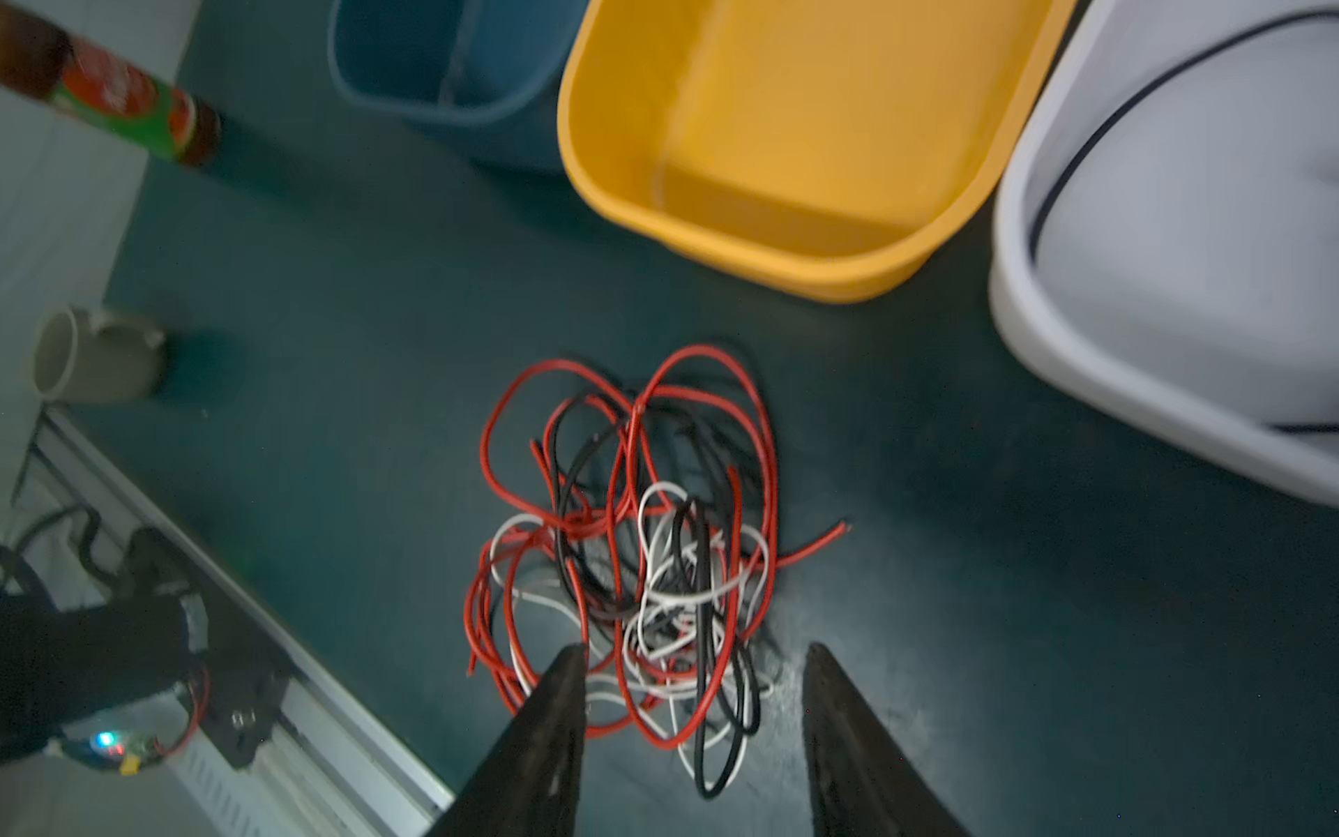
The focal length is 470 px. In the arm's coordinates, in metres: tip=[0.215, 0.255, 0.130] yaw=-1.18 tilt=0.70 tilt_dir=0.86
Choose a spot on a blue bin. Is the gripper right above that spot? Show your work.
Blue bin: pixel (457, 65)
Going straight down, the gripper lands at: (780, 574)
Offset right in the picture ≈ -0.199 m
Offset up in the picture ≈ 0.284 m
Picture right, in the arm's axes = (cos(yaw), sin(yaw)) = (cos(-1.18), sin(-1.18)) = (0.381, -0.925)
Picture up, in the arm's axes = (-sin(yaw), cos(yaw)) = (0.925, 0.381)
Move = offset right · picture right + offset up · picture up = -0.199 · (0.381, -0.925) + 0.284 · (0.925, 0.381) = (0.187, 0.292) m
Target = tip + move = (0.215, 0.255) + (0.187, 0.292) = (0.402, 0.547) m
Distance to move = √(0.187² + 0.292²) = 0.347 m
Lined up (within 0.02 m)? 0.347 ≥ 0.02, so no
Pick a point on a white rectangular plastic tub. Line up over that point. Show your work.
White rectangular plastic tub: pixel (1174, 312)
Going straight down, the gripper lands at: (780, 574)
Offset right in the picture ≈ 0.142 m
Offset up in the picture ≈ 0.096 m
Picture right, in the arm's axes = (cos(yaw), sin(yaw)) = (cos(-1.18), sin(-1.18)) = (0.381, -0.925)
Picture up, in the arm's axes = (-sin(yaw), cos(yaw)) = (0.925, 0.381)
Move = offset right · picture right + offset up · picture up = 0.142 · (0.381, -0.925) + 0.096 · (0.925, 0.381) = (0.143, -0.095) m
Target = tip + move = (0.215, 0.255) + (0.143, -0.095) = (0.358, 0.160) m
Distance to move = √(0.143² + (-0.095)²) = 0.172 m
Lined up to begin with (within 0.02 m)? 0.172 ≥ 0.02, so no
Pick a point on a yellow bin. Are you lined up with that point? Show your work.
Yellow bin: pixel (797, 137)
Going straight down, the gripper lands at: (780, 574)
Offset right in the picture ≈ 0.012 m
Offset up in the picture ≈ 0.190 m
Picture right, in the arm's axes = (cos(yaw), sin(yaw)) = (cos(-1.18), sin(-1.18)) = (0.381, -0.925)
Picture up, in the arm's axes = (-sin(yaw), cos(yaw)) = (0.925, 0.381)
Move = offset right · picture right + offset up · picture up = 0.012 · (0.381, -0.925) + 0.190 · (0.925, 0.381) = (0.180, 0.061) m
Target = tip + move = (0.215, 0.255) + (0.180, 0.061) = (0.395, 0.316) m
Distance to move = √(0.180² + 0.061²) = 0.190 m
Lined up (within 0.02 m)? 0.190 ≥ 0.02, so no
